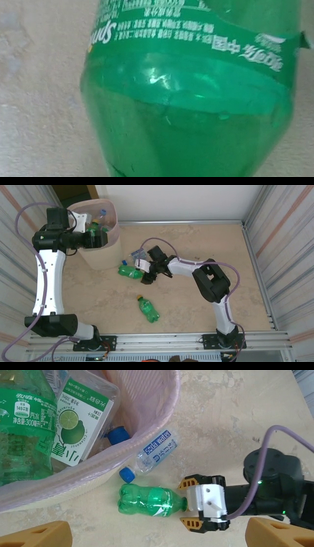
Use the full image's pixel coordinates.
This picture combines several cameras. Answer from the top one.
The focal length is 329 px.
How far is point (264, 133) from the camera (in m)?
0.079
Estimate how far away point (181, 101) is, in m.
0.072
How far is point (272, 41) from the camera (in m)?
0.077
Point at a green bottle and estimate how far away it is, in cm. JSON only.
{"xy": [186, 101], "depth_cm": 7.2}
